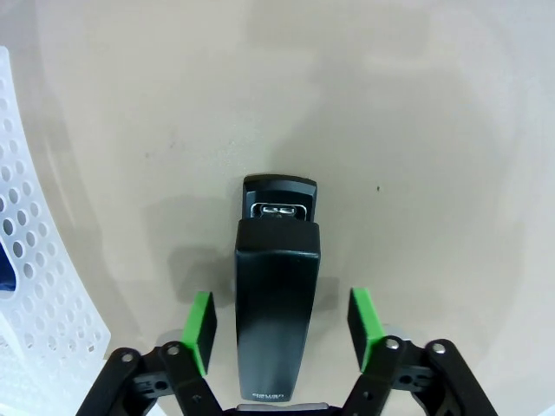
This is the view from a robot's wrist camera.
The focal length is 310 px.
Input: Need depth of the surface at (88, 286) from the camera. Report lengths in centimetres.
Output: Depth: 16.2 centimetres.
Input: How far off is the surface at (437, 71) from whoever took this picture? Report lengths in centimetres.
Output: I'd estimate 11.9 centimetres.
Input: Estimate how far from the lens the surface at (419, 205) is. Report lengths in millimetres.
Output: Approximately 143 millimetres.
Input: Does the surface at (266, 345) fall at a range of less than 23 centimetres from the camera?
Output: Yes
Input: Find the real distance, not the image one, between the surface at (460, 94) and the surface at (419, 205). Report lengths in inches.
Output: Straight line: 2.3 inches.
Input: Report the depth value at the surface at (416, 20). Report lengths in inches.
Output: Maybe 4.3 inches.
